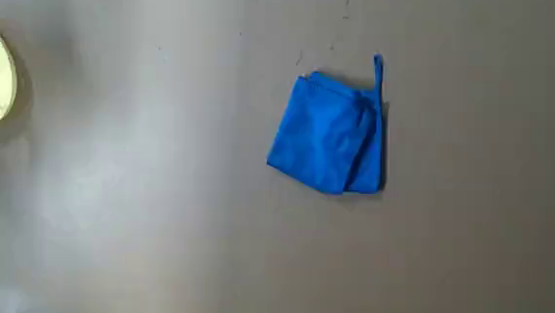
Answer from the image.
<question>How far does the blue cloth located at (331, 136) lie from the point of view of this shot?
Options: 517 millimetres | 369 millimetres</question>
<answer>517 millimetres</answer>
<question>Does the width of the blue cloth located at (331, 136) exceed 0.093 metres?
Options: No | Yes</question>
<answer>Yes</answer>
